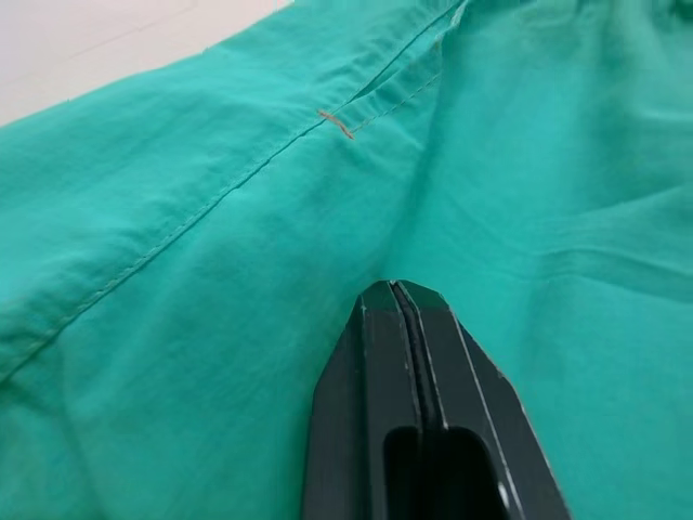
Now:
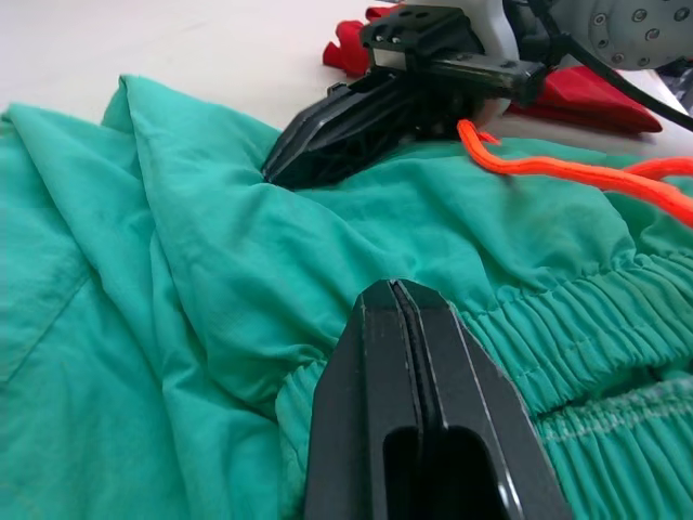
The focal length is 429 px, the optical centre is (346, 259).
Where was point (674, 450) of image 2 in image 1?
out of view
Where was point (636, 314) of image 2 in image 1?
out of view
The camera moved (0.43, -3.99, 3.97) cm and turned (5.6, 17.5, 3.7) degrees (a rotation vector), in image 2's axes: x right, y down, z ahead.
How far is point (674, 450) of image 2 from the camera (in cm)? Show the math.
Same point in image 1: out of view, so can't triangulate
Estimated depth ≈ 7.5 cm
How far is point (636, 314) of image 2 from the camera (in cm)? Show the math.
Same point in image 1: out of view, so can't triangulate
Estimated depth ≈ 9.3 cm
